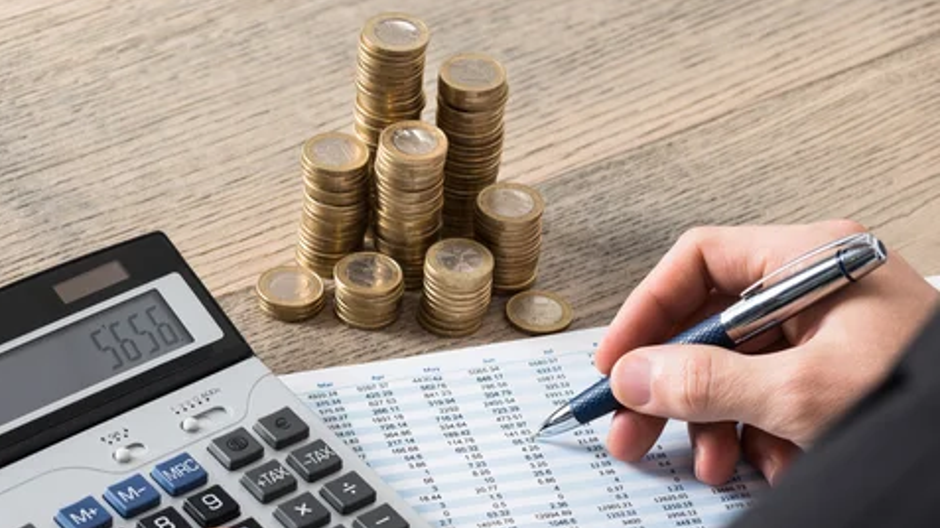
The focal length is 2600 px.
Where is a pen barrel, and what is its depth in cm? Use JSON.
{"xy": [607, 398], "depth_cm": 83.9}
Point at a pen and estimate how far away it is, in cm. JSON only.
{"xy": [747, 316], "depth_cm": 82.5}
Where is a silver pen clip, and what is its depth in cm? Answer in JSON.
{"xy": [806, 263], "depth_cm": 83.5}
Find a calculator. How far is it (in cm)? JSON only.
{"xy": [131, 458], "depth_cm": 80.6}
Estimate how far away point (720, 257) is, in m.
0.866
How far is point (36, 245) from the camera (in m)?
0.914
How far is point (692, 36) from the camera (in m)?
1.036
